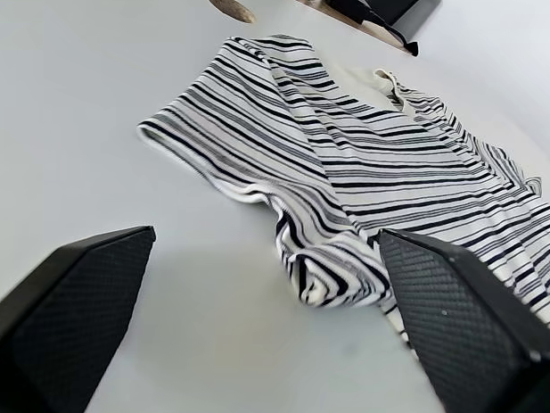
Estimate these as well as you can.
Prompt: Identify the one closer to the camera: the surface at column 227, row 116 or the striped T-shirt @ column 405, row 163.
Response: surface at column 227, row 116

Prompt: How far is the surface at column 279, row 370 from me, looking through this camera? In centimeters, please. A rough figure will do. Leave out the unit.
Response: 9

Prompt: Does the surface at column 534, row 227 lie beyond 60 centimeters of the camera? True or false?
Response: false

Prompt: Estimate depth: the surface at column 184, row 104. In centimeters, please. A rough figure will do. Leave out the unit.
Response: 15

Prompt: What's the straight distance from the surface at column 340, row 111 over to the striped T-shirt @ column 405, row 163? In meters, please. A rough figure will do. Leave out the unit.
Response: 0.07

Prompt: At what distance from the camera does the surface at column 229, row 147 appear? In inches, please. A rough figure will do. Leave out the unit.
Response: 6

